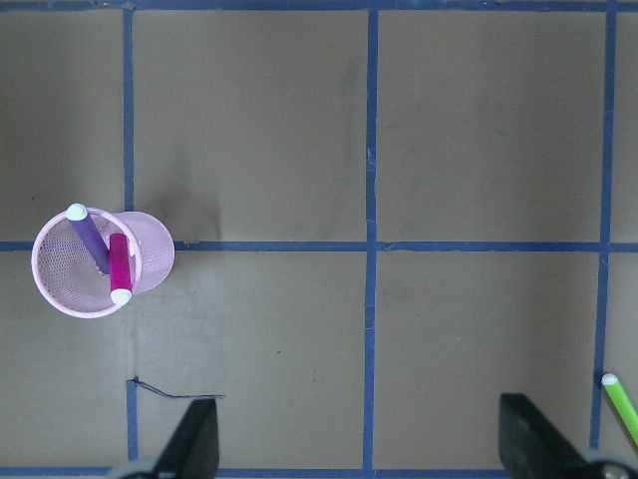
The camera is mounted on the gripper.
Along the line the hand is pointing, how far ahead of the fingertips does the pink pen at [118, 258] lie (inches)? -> 8.7 in.
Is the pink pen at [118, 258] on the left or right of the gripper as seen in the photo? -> Left.
